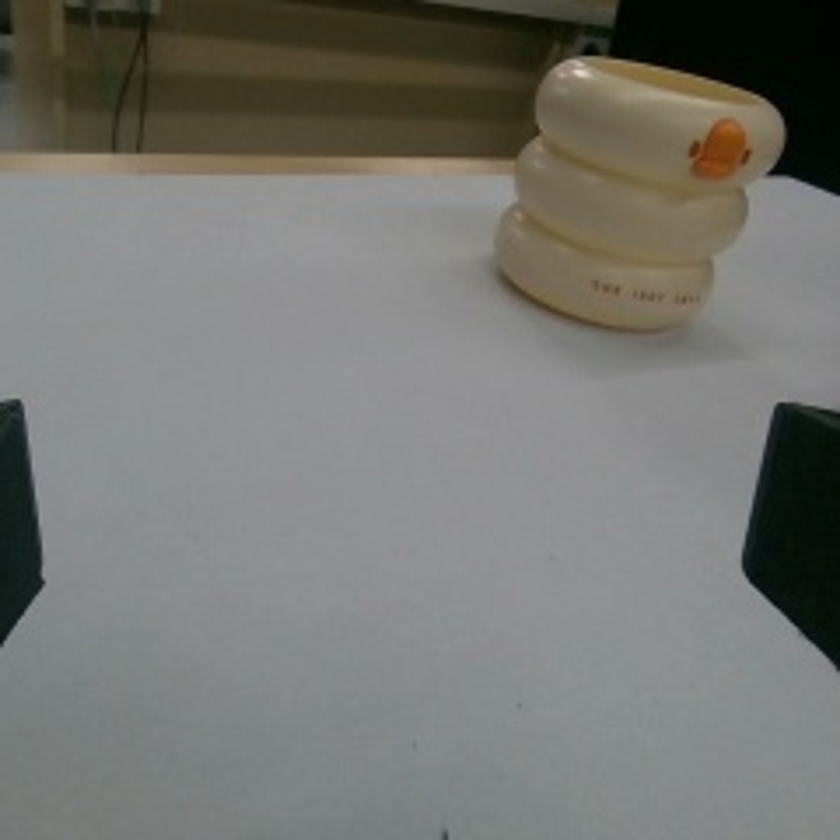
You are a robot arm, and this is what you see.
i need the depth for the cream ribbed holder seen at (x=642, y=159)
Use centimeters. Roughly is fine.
30 centimeters.
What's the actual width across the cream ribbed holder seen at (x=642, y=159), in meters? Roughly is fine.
0.10 meters.
